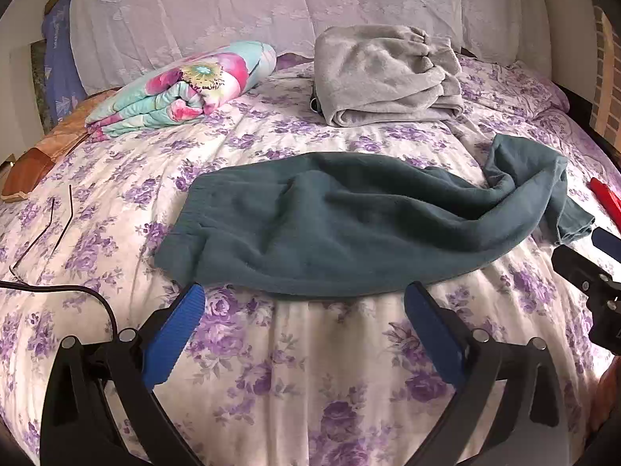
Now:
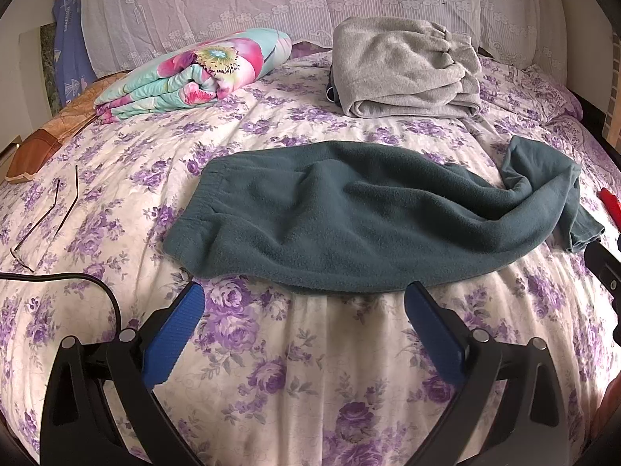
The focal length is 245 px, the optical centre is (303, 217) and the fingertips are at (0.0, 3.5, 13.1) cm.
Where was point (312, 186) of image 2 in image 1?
[293, 198]
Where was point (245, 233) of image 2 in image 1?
[230, 246]
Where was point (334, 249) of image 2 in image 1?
[314, 257]
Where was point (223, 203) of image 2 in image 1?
[209, 218]
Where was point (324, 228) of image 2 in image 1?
[305, 237]
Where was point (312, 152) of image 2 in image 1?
[294, 164]
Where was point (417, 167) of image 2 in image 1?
[395, 173]
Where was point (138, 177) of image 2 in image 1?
[130, 195]
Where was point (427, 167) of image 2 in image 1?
[405, 172]
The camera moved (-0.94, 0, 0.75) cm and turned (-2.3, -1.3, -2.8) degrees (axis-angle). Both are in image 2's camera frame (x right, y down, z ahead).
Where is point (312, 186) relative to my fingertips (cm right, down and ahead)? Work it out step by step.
Same point in image 1: (293, 198)
Lens distortion: small
Without the rotation = (293, 198) rotated by (2.3, 1.3, 2.8) degrees = (300, 188)
Shift in x = 300 - 312 = -12 px
Pixels from centre = 300 - 303 = -3 px
Depth = (focal length * move right - pixels from centre * move ahead) / shift = (245 * (-0.94) - (-3) * 0.75) / (-12) = (-230.3 - (-2.25)) / (-12) = -228.05 / (-12) = 19.0 cm
Right of the camera = (x - centre x) * depth / focal length = (312 - 303) * 19.0 / 245 = 0.7 cm
Down from the camera = (y - centre y) * depth / focal length = (186 - 217) * 19.0 / 245 = -2.4 cm
From the fingertips = (right, down, depth) - fingertips = (0.7, -2.4, 19.0) - (0.0, 3.5, 13.1) = (0.7, -5.9, 5.9) cm
Between the fingers? no
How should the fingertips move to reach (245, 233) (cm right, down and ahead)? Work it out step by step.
Same point in image 1: (230, 246)
Lens distortion: too large to triangulate
Depth: about 14.4 cm
Right of the camera = (x - centre x) * depth / focal length = (245 - 303) * 14.4 / 245 = -3.4 cm
Down from the camera = (y - centre y) * depth / focal length = (233 - 217) * 14.4 / 245 = 0.9 cm
From the fingertips = (right, down, depth) - fingertips = (-3.4, 0.9, 14.4) - (0.0, 3.5, 13.1) = (-3.4, -2.6, 1.3) cm
Between the fingers? no
